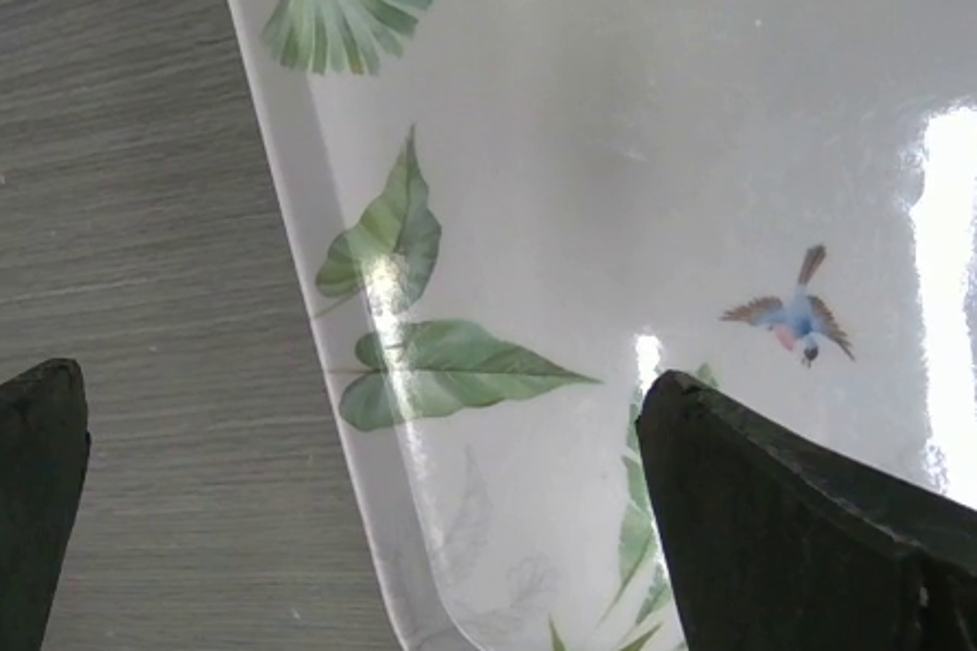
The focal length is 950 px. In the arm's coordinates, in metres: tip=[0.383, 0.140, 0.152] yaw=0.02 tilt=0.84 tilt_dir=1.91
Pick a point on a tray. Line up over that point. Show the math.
Tray: pixel (580, 127)
Where the gripper would land: (519, 301)
Gap right in the image: about 0.017 m
Gap up in the image: about 0.049 m
Image right, in the arm's axes = (cos(yaw), sin(yaw)) = (cos(0.02), sin(0.02)) = (1.000, 0.020)
Image up, in the arm's axes = (-sin(yaw), cos(yaw)) = (-0.020, 1.000)
Move = gap right * image right + gap up * image up = 0.017 * (1.000, 0.020) + 0.049 * (-0.020, 1.000) = (0.016, 0.049) m
Target = tip + move = (0.383, 0.140) + (0.016, 0.049) = (0.399, 0.189) m
Length of the move = sqrt(0.016^2 + 0.049^2) = 0.052 m
Lined up before moving (within 0.02 m)? 0.052 >= 0.02, so no
